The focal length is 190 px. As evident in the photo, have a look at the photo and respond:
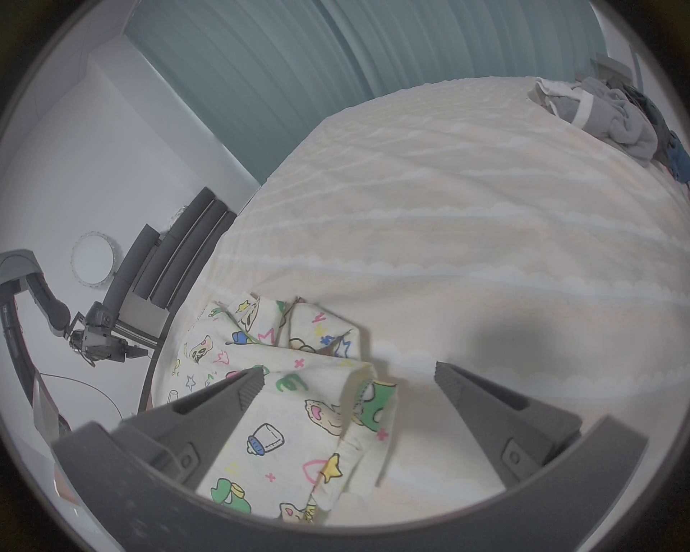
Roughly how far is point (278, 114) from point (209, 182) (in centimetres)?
97.2

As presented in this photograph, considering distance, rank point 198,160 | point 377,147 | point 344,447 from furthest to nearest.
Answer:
point 198,160, point 377,147, point 344,447

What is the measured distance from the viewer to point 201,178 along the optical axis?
1443 mm

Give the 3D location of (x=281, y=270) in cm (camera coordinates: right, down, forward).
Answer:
(-8.9, -0.8, 25.3)

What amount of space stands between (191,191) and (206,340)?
2065 mm

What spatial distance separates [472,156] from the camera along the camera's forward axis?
0.20 metres

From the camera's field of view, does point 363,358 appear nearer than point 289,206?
Yes

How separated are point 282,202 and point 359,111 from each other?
2.113 ft

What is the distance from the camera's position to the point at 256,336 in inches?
5.70

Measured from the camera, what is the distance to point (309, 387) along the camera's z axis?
0.11 metres

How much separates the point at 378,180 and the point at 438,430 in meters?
0.29

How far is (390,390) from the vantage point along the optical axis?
101 mm

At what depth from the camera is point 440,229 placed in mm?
169

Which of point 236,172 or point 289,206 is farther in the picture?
point 236,172

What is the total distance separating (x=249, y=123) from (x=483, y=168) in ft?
6.62

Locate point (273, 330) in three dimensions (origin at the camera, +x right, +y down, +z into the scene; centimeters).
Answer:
(-5.8, 4.4, 14.1)

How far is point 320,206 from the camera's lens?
29.6 cm

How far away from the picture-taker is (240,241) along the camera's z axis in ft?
1.33

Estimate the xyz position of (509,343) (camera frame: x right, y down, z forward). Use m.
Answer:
(0.112, 0.046, 0.095)

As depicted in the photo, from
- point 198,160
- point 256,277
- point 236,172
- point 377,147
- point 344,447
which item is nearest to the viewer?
point 344,447

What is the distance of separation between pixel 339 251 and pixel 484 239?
15.2 centimetres

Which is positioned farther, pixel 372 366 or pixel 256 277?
pixel 256 277

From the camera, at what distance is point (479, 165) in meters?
0.18
